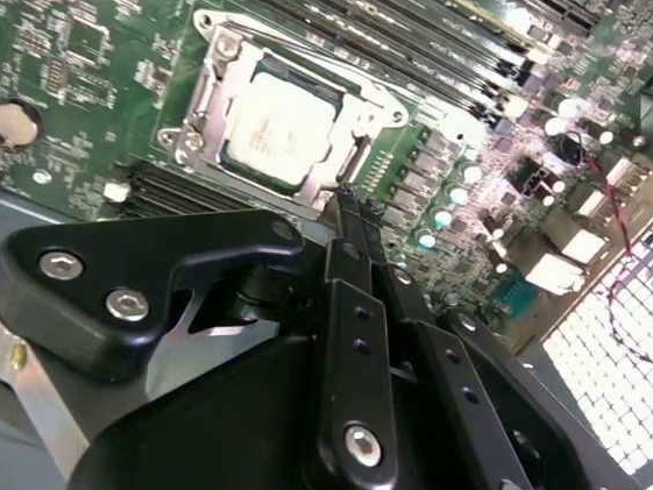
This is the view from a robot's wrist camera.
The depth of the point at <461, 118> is twenty-two centimetres.
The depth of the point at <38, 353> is seven centimetres.
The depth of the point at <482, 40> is twenty centimetres.
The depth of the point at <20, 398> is seven centimetres.
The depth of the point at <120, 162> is twenty-two centimetres.
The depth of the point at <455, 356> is ten centimetres.
